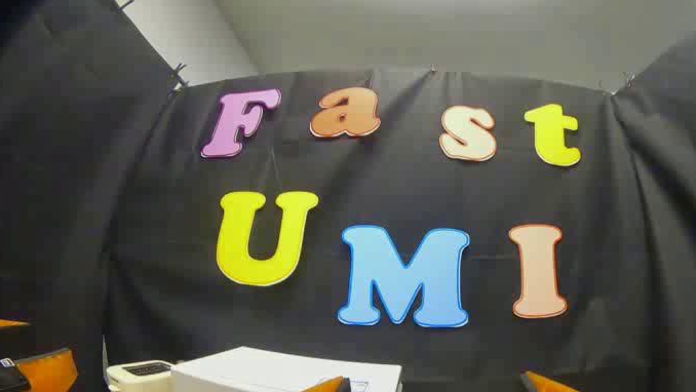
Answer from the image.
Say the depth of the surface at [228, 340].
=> 83.2 centimetres.
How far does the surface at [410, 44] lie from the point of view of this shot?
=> 222.9 centimetres.
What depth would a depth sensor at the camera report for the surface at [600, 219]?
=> 76.6 centimetres.
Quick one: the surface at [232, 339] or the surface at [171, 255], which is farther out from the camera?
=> The surface at [171, 255].
